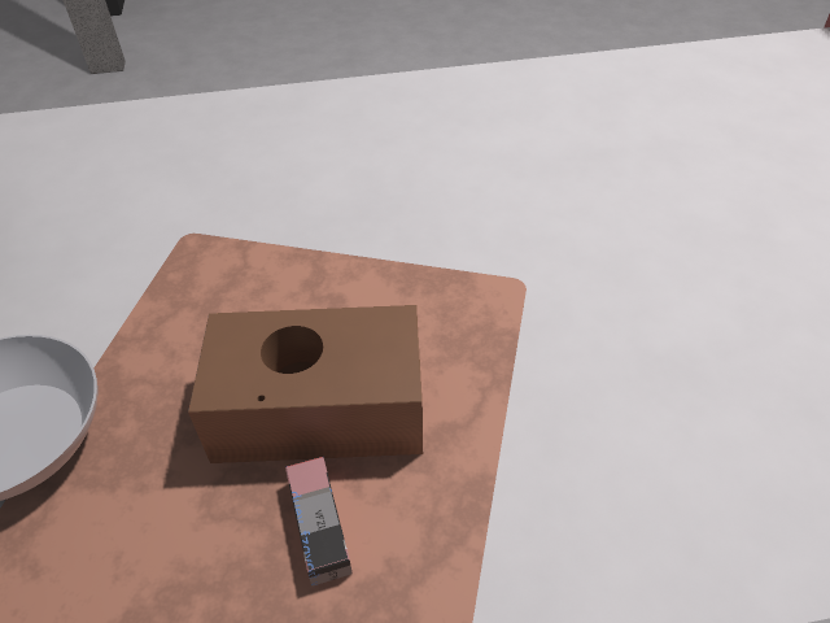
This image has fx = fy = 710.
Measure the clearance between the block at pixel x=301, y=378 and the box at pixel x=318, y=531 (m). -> around 0.010 metres
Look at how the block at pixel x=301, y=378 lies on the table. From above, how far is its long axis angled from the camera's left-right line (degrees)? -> around 2°
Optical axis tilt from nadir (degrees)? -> around 43°
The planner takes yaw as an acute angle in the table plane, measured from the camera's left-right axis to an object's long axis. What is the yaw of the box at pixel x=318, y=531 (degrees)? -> around 73°
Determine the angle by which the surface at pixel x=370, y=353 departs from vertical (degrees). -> around 90°
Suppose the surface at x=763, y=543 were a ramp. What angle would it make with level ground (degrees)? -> around 0°
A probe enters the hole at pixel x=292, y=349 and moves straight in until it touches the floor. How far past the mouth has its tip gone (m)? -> around 0.037 metres
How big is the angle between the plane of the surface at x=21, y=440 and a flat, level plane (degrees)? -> around 0°
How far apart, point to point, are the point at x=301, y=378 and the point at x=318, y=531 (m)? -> around 0.089 metres
